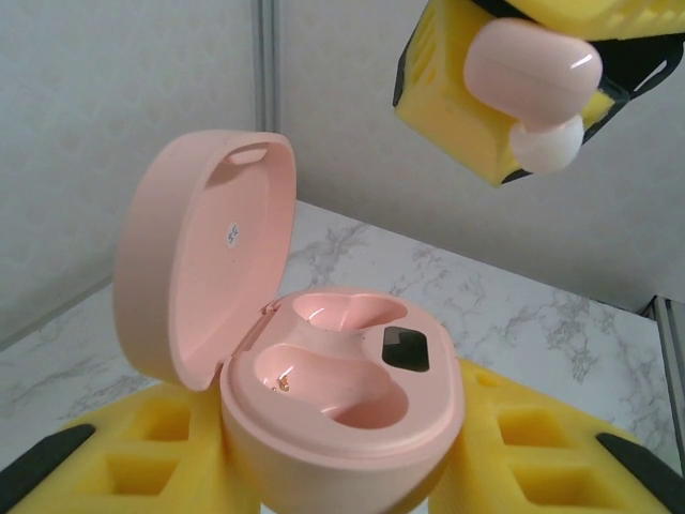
Find the distance between the point at x=257, y=366 and the point at x=620, y=250. Use cm. 74.5 centimeters
Based on this photo, what's the distance between the point at x=85, y=483 and the point at x=536, y=247? Use cm. 76.3 centimeters
Depth estimate for the point at x=536, y=247, please. Use cm. 71.7 centimeters
